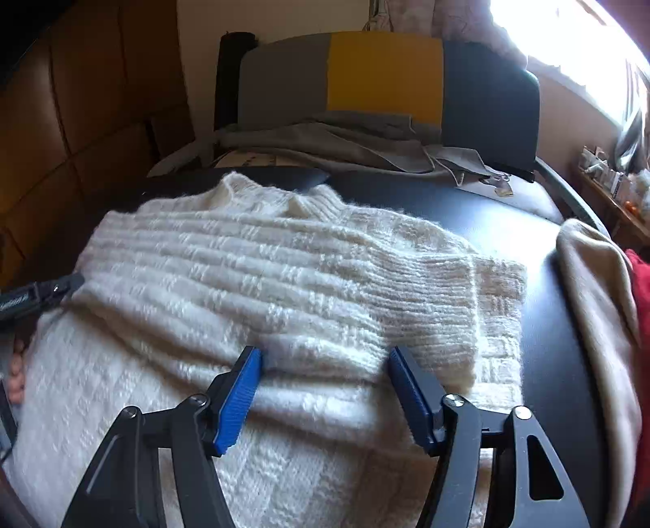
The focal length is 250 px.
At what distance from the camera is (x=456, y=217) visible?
25.5cm

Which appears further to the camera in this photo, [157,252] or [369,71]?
[369,71]

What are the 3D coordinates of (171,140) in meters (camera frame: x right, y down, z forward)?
(-0.798, -0.754, 0.991)

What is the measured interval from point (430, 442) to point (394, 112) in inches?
33.64

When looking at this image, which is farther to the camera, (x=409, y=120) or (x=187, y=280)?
(x=409, y=120)

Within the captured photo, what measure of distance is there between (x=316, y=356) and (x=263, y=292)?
0.05 metres

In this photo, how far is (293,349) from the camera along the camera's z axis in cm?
11.7

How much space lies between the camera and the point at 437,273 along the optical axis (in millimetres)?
128

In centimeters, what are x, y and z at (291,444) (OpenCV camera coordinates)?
(-1.5, 7.4, 9.9)

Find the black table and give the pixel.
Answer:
(549,325)

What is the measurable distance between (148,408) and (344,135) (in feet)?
2.36

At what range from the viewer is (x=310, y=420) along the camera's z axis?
10.0cm

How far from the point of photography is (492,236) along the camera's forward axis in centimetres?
23.1

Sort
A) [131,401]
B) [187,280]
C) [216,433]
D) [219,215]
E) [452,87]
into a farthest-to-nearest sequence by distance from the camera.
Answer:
[452,87] → [219,215] → [187,280] → [131,401] → [216,433]

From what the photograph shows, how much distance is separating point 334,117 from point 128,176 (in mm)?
943

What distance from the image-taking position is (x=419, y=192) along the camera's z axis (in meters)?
0.30

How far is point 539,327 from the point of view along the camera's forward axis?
0.491 feet

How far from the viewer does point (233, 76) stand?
742 millimetres
